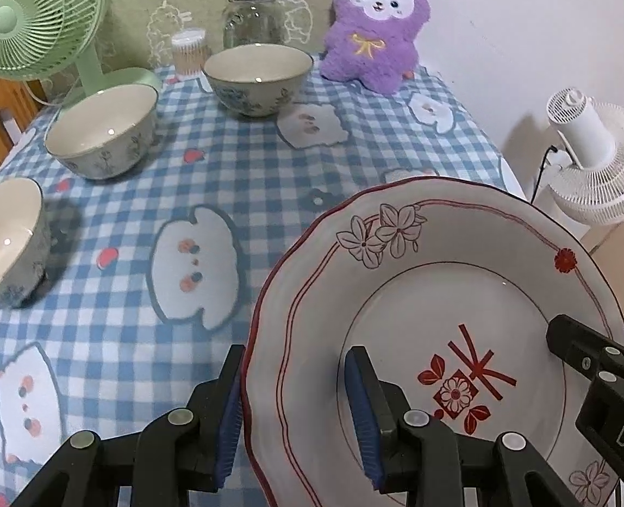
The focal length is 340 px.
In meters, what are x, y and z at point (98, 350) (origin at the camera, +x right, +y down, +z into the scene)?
(-0.158, 0.071, 0.205)

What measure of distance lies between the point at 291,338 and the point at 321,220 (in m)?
0.047

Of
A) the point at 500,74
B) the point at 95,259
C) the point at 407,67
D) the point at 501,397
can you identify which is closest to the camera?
the point at 501,397

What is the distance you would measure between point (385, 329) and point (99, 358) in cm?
20.4

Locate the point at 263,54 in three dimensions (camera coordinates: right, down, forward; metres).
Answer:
(-0.058, -0.252, 0.365)

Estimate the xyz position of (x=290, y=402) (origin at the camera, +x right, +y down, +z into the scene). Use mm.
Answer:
(-7, 49, 102)

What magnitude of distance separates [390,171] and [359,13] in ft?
0.784

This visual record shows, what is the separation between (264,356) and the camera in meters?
0.104

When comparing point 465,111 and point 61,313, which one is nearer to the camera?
point 61,313

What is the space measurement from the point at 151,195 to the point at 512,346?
31.3cm

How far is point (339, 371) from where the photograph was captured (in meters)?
0.124

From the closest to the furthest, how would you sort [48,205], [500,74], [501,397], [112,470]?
[112,470] → [501,397] → [48,205] → [500,74]

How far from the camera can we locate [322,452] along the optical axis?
0.101 m

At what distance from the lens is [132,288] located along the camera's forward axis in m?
0.237

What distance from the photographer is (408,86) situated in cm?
46.1

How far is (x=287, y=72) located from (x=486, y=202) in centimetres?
31.6

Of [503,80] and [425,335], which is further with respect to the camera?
[503,80]

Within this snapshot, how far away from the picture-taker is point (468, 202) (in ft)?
0.463

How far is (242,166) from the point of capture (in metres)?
0.322

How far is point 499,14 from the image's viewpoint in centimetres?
41.8

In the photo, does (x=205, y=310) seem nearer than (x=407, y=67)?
Yes

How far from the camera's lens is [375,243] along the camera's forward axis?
13.6 cm

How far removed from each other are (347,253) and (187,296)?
0.507ft
